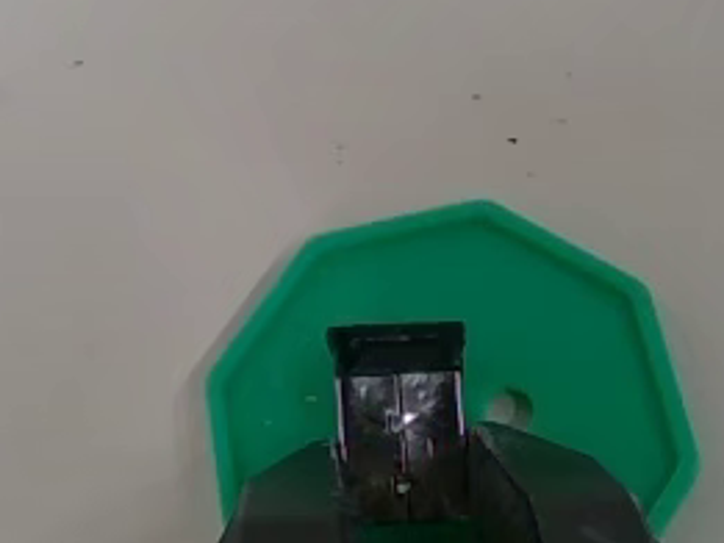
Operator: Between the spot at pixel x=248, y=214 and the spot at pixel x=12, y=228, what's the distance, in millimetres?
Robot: 28 millimetres
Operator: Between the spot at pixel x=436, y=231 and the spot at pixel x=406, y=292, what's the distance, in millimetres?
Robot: 8 millimetres
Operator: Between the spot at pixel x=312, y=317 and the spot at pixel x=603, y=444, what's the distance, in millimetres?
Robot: 32 millimetres
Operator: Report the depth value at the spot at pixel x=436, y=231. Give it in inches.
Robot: 4.6 inches
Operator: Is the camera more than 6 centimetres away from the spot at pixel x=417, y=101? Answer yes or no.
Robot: yes
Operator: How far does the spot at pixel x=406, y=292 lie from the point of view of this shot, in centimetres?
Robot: 11.4 centimetres
